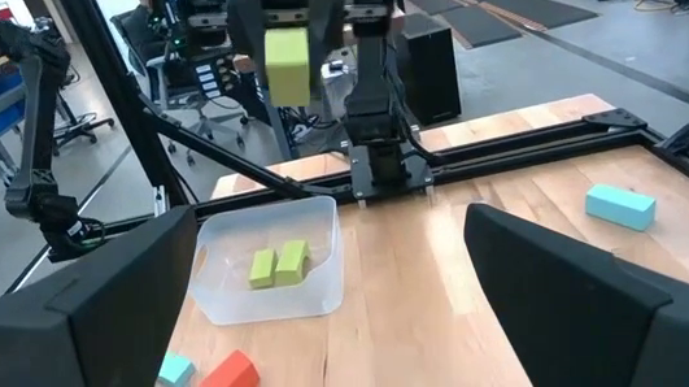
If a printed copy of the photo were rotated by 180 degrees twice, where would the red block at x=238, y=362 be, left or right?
left

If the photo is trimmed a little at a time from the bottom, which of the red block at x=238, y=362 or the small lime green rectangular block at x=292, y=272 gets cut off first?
the red block

